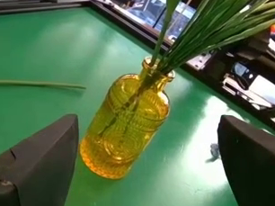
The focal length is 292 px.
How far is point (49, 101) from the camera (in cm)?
39.5
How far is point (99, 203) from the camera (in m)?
0.296
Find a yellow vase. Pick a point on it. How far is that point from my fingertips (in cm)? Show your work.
Where the fingertips would meet: pixel (140, 129), depth ≈ 11.0 cm
Yellow vase: pixel (124, 129), depth ≈ 28.9 cm
Forward = object depth - fingertip depth = 28.9 - 11.0 = 17.9 cm
Right of the fingertips ≈ 0.1 cm
Down from the fingertips ≈ 3.2 cm
Total distance = √(forward² + right² + down²) = √(17.9² + 0.1² + 3.2²) = 18.2 cm
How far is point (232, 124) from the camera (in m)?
0.092
